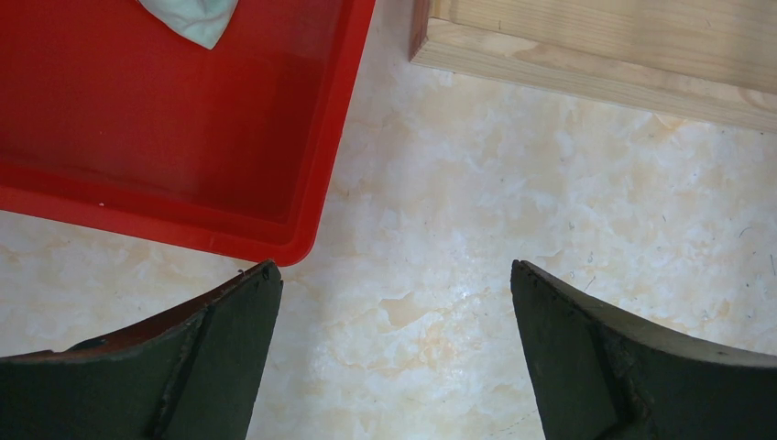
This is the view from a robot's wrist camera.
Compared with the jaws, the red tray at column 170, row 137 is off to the left.
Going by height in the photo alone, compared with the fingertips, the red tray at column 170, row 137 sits higher.
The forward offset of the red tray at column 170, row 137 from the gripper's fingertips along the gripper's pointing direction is 156mm.
